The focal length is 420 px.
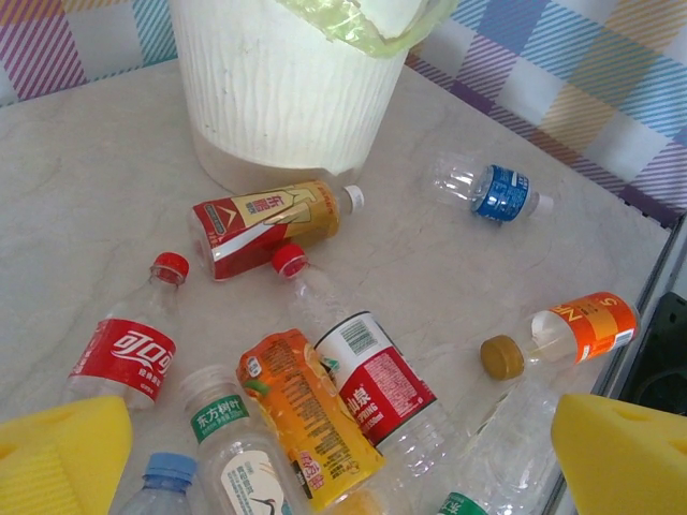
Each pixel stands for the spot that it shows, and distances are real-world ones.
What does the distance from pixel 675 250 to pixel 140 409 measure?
26.95 inches

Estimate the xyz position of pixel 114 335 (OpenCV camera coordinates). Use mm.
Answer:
(-161, 55, 302)

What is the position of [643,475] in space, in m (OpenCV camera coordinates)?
(0.049, 0.035, 0.067)

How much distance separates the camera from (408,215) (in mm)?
523

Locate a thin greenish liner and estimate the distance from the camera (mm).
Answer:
[354, 27], 311 mm

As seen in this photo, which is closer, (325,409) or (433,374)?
(325,409)

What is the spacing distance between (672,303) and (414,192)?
336 millimetres

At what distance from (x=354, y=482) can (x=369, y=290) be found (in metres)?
0.21

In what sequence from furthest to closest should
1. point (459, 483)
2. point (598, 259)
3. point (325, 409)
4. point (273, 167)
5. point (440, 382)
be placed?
point (598, 259), point (273, 167), point (440, 382), point (459, 483), point (325, 409)

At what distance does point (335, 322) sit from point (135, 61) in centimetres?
52.4

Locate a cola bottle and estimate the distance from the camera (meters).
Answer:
[126,354], 0.297 meters

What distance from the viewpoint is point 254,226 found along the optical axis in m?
0.39

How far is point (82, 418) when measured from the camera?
78mm

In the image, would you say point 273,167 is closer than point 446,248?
Yes

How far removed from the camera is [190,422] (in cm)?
30.5

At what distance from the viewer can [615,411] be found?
79 millimetres

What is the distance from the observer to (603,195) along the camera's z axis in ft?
2.07

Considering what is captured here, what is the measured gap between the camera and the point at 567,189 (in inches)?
24.47

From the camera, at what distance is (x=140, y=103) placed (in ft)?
1.83
